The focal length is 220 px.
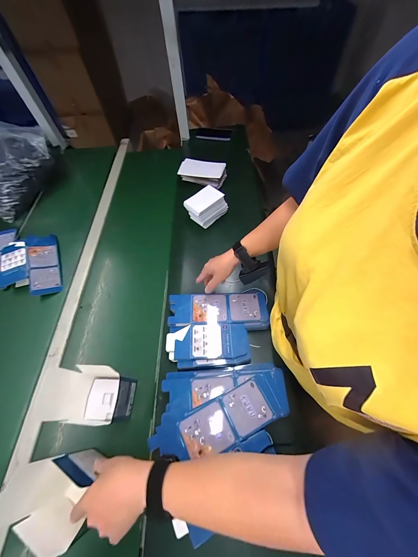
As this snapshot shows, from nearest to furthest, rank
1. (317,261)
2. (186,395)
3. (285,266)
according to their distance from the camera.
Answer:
(317,261), (285,266), (186,395)

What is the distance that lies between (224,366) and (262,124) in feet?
4.630

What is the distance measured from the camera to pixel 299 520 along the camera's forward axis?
214 millimetres

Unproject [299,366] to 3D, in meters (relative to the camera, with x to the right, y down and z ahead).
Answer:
(0.155, 0.150, 0.380)

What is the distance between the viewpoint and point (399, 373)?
0.160 metres

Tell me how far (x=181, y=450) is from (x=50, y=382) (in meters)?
0.351

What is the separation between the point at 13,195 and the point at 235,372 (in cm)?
92.0

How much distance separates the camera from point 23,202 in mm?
796

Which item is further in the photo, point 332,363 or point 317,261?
point 317,261

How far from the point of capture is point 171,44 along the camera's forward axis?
791 millimetres

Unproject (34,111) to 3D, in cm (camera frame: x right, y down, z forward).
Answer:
(-68.8, -66.1, 87.9)

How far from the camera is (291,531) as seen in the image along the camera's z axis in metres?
0.214

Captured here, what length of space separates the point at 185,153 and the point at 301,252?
873 millimetres

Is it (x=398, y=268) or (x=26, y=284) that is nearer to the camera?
(x=398, y=268)

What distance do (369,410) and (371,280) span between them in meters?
0.102

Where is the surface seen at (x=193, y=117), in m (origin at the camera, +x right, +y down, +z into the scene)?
(-0.091, -0.937, 1.295)

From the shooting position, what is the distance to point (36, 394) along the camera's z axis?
0.501 m

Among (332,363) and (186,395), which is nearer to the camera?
(332,363)

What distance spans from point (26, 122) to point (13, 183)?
66.48 inches

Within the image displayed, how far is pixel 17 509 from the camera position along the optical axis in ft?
1.347

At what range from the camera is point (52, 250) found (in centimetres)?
70.2

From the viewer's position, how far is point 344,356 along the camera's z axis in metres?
0.194

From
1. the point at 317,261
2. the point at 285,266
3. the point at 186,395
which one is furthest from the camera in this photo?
the point at 186,395
